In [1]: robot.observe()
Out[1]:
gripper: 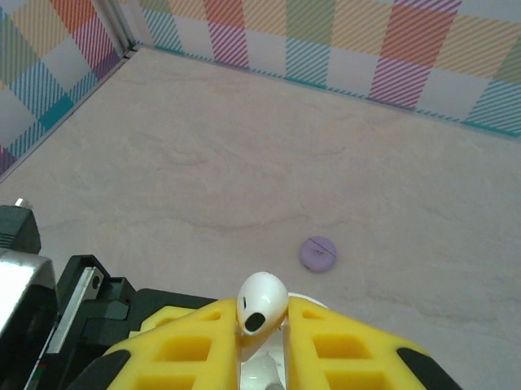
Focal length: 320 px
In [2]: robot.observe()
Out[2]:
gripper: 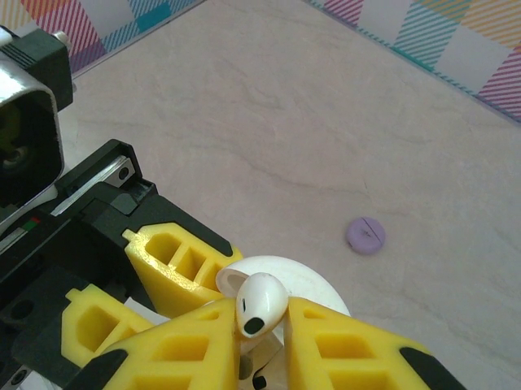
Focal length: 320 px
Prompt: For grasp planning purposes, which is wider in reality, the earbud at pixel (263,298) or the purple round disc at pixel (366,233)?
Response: The purple round disc

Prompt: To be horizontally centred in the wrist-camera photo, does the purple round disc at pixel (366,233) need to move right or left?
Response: Left

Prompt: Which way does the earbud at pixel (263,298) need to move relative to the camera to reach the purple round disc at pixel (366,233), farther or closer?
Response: Farther

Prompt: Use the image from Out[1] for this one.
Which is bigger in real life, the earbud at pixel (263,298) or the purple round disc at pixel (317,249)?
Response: The purple round disc

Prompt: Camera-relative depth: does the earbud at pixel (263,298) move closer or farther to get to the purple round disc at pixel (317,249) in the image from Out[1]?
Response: Farther

